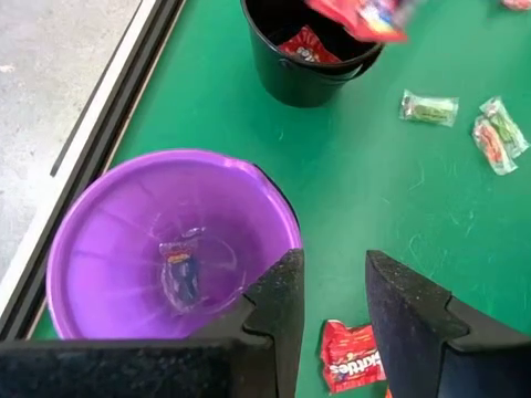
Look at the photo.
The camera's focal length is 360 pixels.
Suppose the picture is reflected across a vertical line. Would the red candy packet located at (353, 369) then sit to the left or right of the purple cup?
left
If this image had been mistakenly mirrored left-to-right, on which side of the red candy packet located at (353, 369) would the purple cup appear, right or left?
right
